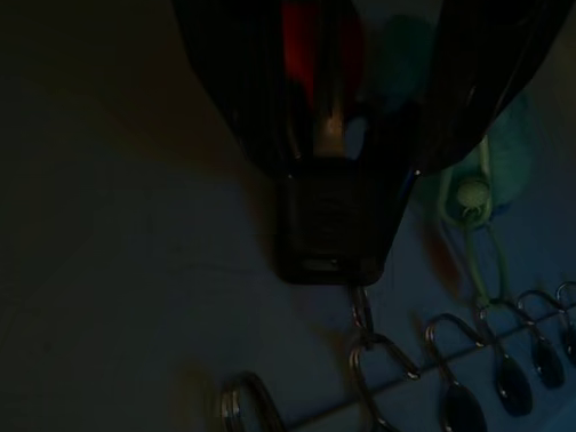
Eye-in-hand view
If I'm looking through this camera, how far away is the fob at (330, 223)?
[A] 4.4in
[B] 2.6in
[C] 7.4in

A

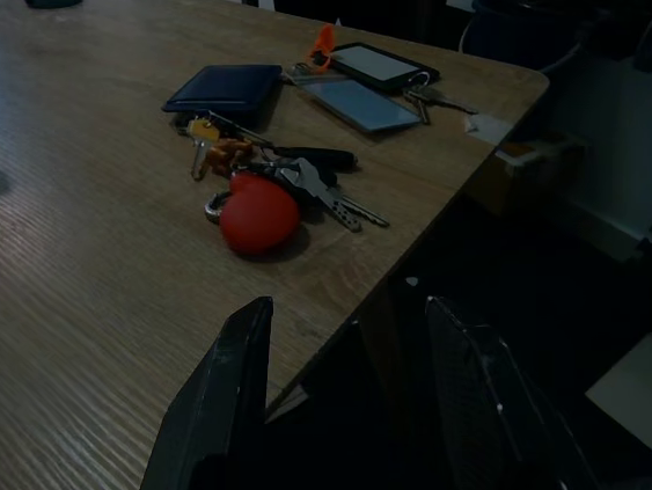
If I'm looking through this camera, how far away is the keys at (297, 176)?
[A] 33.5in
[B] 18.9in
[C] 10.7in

C

